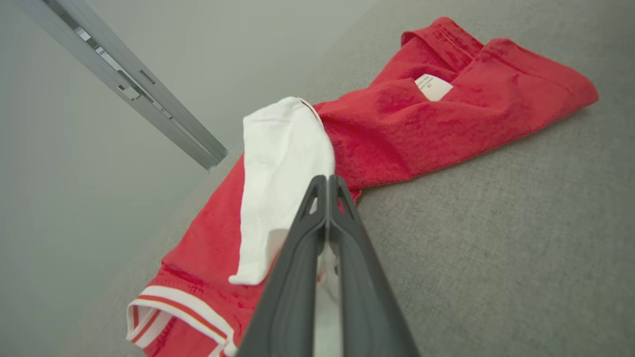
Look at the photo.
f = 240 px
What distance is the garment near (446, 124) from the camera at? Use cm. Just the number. 17.7
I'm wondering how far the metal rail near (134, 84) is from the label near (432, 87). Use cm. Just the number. 57.4
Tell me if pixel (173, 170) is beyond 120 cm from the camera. No
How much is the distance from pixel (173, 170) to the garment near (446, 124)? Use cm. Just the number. 61.1
